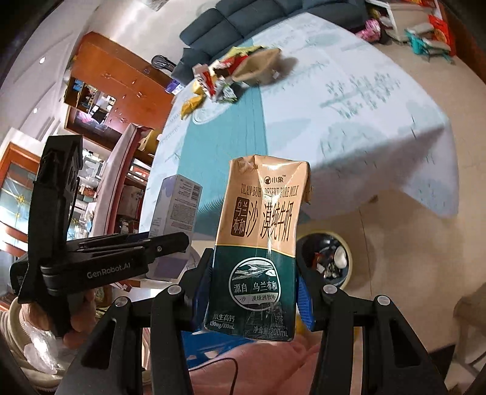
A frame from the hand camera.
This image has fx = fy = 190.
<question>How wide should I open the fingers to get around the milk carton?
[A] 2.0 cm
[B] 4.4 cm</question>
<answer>B</answer>
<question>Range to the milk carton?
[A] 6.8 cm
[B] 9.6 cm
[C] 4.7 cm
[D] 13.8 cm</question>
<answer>B</answer>
